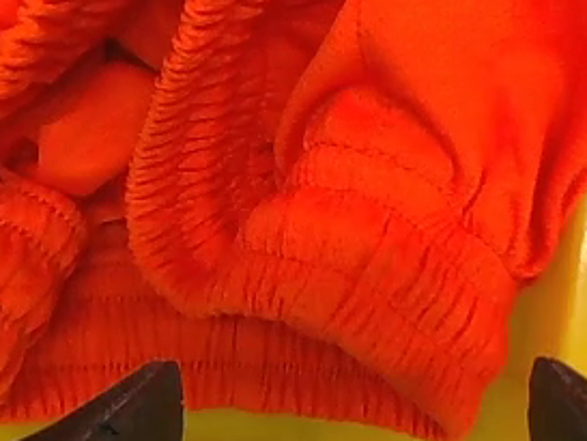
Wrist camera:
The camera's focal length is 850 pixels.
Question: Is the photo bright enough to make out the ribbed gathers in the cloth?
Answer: Yes, the photo is bright enough to show the ribbed gathers clearly.

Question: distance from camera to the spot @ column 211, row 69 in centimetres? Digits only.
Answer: 18.8

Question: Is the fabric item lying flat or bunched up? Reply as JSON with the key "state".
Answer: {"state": "bunched up"}

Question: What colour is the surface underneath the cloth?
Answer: Yellow

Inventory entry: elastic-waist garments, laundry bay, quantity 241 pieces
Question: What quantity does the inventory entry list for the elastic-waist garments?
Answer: The entry lists 241 pieces.

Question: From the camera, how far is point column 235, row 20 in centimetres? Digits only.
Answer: 17.9

